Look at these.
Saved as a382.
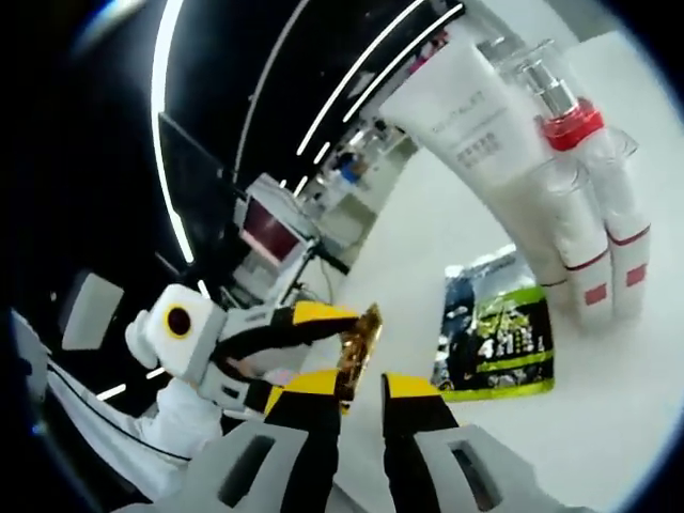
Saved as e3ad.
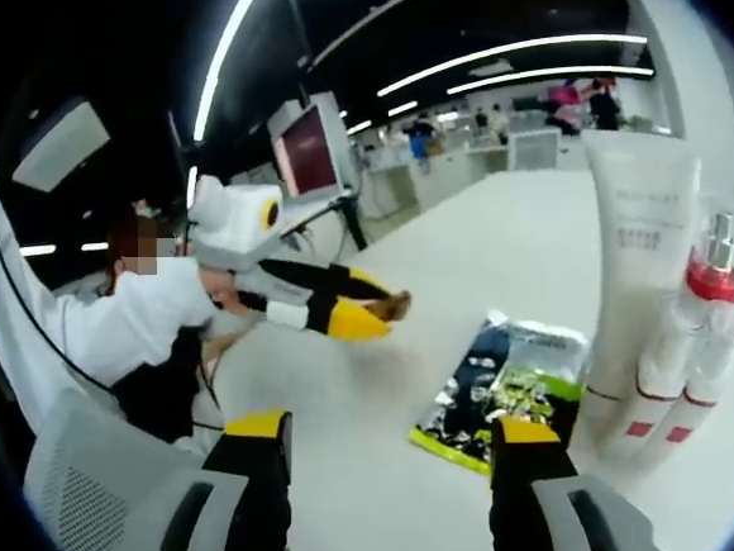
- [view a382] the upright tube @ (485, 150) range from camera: 3 inches
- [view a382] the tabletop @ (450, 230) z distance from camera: 13 inches
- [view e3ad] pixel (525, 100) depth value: 118 inches
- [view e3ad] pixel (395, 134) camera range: 166 inches
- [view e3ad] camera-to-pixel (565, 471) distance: 2 inches
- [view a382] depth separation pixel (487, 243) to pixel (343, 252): 143 inches
